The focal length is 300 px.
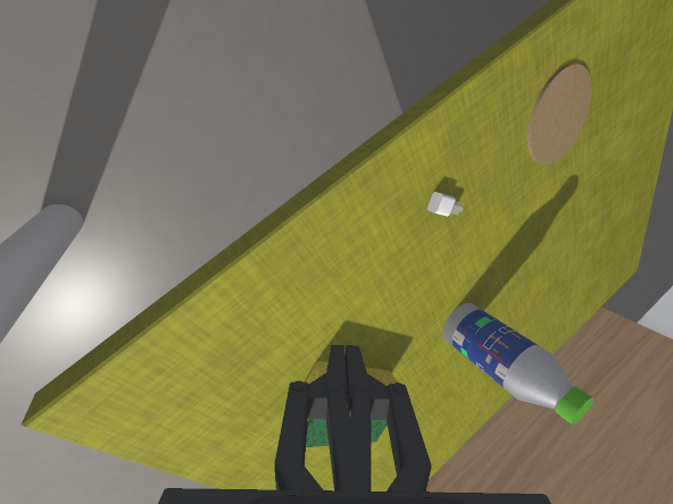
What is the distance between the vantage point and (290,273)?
0.746 ft

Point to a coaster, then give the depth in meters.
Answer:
[559, 114], 0.297 meters

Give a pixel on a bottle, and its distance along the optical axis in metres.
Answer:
[514, 362], 0.290 metres

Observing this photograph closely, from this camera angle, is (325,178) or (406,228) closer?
(325,178)

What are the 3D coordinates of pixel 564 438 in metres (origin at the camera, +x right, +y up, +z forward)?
(0.482, -0.394, 0.638)

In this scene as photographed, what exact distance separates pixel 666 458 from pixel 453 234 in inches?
26.92

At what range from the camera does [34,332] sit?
33.74 inches

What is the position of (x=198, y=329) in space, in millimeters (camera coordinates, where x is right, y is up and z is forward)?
(-98, -55, 210)

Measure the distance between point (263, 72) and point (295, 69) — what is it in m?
0.101

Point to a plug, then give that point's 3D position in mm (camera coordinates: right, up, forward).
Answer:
[445, 204], at (94, 42, 260)

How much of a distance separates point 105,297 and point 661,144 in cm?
131.1

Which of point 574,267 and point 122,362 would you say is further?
point 574,267

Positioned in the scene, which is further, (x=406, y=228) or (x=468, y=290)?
(x=468, y=290)

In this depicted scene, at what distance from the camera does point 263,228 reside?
218mm

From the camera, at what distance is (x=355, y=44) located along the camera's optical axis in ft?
3.161

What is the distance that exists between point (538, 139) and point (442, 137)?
125 millimetres

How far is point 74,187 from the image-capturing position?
0.772m

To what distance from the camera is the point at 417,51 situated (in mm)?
1074

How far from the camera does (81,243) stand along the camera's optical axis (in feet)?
2.711

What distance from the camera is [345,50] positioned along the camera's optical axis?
3.135 ft
